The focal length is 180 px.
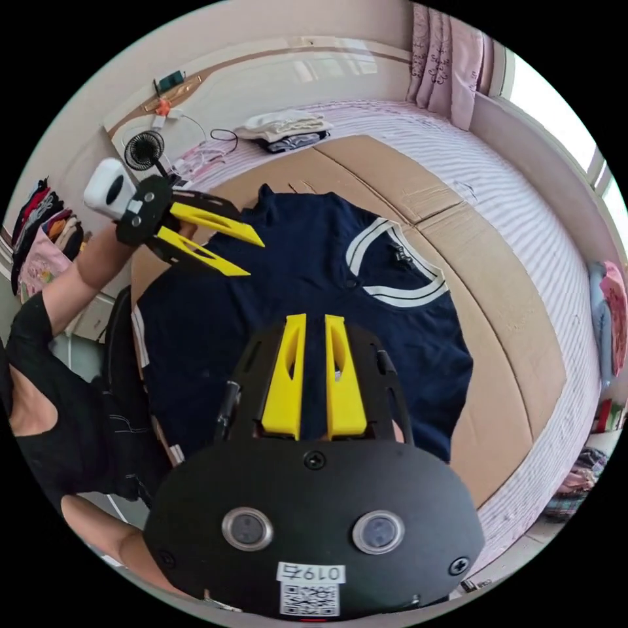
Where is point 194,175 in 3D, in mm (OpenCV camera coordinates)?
(-576, -676, 598)

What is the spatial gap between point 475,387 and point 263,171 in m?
0.864

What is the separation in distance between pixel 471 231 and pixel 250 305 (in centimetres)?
59.3

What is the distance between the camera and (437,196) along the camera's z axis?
0.410 metres

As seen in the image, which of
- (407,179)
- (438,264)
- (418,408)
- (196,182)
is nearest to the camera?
(418,408)

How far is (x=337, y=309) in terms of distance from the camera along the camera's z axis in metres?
0.324

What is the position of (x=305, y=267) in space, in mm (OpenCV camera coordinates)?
(-20, -102, 361)

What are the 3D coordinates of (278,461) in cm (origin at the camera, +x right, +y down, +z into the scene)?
(-1.1, 4.2, 4.4)

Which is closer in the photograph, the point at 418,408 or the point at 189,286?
the point at 418,408

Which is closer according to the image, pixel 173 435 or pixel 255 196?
pixel 173 435

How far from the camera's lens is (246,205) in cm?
45.6

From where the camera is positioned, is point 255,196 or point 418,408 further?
point 255,196

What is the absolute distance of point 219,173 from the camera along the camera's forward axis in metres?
0.569

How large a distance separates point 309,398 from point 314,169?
650mm

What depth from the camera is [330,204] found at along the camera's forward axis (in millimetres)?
415

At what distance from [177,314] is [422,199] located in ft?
2.321

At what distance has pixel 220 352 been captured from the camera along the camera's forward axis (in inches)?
12.55

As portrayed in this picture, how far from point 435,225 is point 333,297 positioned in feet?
1.127

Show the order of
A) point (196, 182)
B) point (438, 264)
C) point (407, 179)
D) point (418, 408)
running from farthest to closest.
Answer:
point (196, 182) > point (407, 179) > point (438, 264) > point (418, 408)

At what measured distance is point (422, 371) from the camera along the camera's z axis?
0.281 meters

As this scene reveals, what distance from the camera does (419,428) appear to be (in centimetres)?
24.5

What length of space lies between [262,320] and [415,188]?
0.566 m

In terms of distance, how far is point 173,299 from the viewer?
36.7cm
